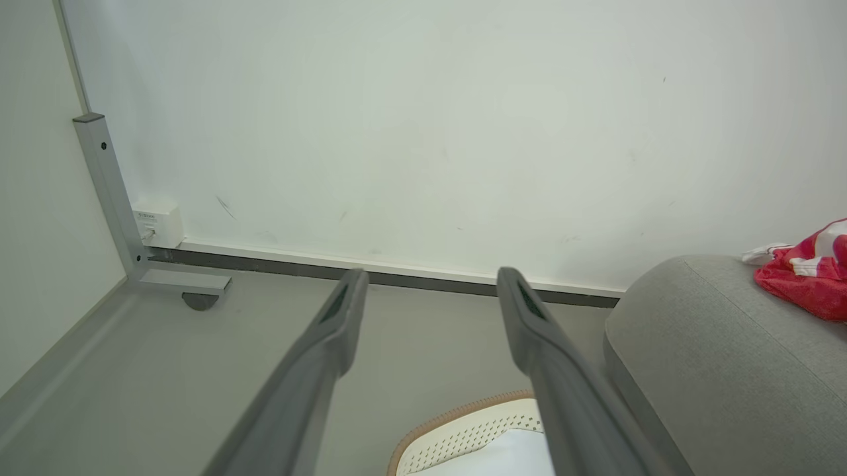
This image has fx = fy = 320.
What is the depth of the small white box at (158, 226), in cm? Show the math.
Real size ≈ 10.4 cm
Edge pixels: (155, 201), (162, 247)
Size in pixels = √((162 - 155)² + (247 - 201)²) = 47 px
Distance = focal length · real size / size in pixels = 320 · 10.4 / 47 = 70.8 cm
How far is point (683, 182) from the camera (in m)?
0.754
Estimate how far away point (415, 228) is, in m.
0.779
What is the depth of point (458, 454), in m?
0.495
